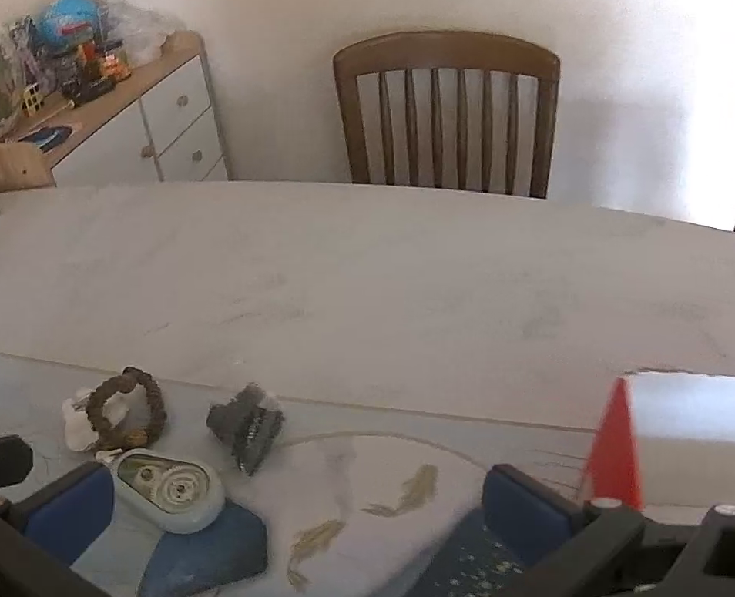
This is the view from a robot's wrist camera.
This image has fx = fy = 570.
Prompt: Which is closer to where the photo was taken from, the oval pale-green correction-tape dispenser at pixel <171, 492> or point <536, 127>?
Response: the oval pale-green correction-tape dispenser at pixel <171, 492>

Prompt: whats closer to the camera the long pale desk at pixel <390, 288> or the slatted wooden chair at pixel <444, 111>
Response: the long pale desk

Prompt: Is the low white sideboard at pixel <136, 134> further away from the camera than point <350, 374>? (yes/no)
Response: yes

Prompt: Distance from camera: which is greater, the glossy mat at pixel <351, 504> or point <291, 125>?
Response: point <291, 125>

